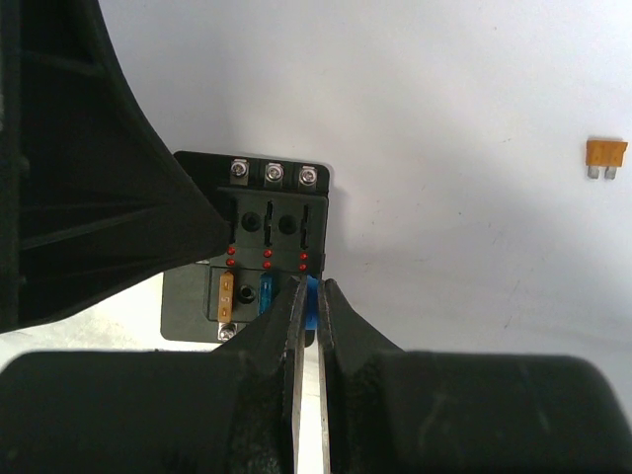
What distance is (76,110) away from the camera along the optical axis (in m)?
0.087

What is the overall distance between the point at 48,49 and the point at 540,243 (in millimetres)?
200

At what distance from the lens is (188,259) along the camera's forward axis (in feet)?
0.449

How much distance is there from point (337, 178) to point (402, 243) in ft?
0.141

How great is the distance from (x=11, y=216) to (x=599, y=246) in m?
0.230

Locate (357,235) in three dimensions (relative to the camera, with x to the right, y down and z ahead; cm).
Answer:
(1.8, -0.2, 18.0)

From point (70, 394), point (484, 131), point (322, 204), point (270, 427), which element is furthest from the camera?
point (484, 131)

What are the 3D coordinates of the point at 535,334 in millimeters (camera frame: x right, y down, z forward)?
(107, 47, 190)

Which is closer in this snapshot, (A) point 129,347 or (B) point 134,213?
(B) point 134,213

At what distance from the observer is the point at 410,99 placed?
178mm

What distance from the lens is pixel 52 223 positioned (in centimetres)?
9.1

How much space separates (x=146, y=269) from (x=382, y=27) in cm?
14.5

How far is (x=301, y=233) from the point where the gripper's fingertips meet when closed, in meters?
0.024

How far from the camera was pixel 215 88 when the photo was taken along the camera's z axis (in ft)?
0.560

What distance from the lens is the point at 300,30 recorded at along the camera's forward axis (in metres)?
0.172

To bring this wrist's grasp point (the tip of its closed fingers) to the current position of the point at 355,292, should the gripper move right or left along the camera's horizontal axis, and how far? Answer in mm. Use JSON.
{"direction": "right", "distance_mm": 23}

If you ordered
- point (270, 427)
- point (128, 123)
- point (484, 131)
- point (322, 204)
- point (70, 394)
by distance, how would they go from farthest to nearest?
1. point (484, 131)
2. point (322, 204)
3. point (128, 123)
4. point (270, 427)
5. point (70, 394)

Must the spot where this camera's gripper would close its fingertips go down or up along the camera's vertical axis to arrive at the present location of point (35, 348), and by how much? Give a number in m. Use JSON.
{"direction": "down", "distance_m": 0.032}

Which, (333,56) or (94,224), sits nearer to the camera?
(94,224)

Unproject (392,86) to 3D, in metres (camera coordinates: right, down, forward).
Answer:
(0.034, -0.070, 0.177)

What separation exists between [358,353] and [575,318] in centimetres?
16.6

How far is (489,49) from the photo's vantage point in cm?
18.0

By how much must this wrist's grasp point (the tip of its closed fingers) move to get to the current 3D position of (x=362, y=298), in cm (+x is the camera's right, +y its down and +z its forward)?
(2.6, 1.0, 3.4)

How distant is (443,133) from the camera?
180mm

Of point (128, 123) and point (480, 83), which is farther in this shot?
point (480, 83)

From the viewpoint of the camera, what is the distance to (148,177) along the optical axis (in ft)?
0.362

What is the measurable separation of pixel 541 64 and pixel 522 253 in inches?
3.55
